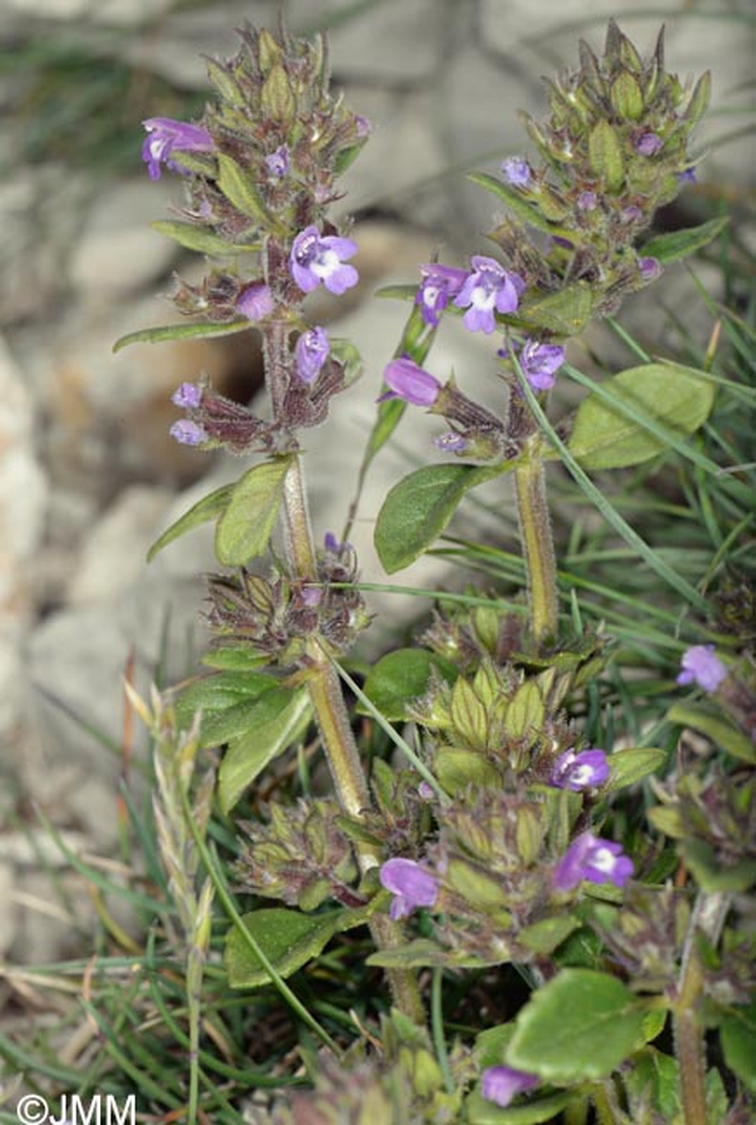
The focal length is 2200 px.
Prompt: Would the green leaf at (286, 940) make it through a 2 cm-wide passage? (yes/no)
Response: Yes

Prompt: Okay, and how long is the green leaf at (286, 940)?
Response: Around 2.1 cm long.

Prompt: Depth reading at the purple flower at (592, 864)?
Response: Maybe 24.0 cm.

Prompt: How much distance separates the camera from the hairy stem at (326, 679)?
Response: Roughly 27.6 cm from the viewpoint.

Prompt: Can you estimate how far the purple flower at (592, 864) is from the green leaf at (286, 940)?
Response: Around 5.2 cm, point to point.

